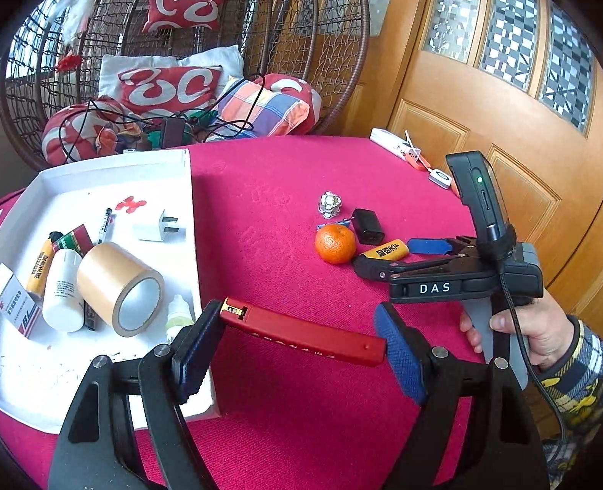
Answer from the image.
### How far is point (142,179) from where the picture was taken?
Roughly 26.2 cm from the viewpoint.

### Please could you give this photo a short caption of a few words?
Two grippers at a cluttered table

### For the tape roll seen at (120,288) and point (162,111), whose distance to the camera is larger?
point (162,111)

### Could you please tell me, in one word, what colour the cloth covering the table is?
Pink

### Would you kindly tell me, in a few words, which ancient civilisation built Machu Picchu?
The Inca civilisation

### What's the camera's distance to the white tray seen at (187,211)?
Around 18.3 cm.

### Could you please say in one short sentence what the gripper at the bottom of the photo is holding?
It is holding a long, slim red object between its jaws.

